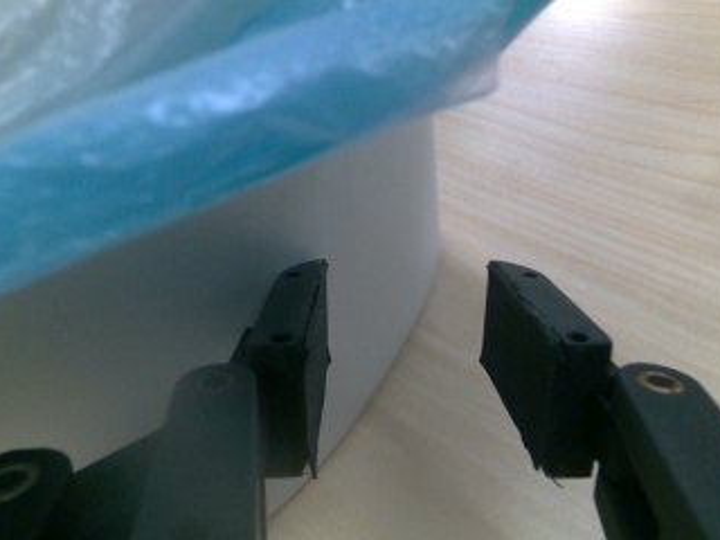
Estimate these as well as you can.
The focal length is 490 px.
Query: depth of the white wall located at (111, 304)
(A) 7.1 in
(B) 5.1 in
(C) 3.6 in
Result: C
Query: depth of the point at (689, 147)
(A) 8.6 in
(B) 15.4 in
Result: A
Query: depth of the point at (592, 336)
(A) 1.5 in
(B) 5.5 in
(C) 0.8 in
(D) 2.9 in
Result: D
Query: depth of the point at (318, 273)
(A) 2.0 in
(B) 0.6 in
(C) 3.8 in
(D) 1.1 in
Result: C
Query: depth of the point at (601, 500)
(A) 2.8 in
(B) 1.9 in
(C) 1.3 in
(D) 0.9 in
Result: A
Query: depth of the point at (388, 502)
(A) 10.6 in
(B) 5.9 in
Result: B
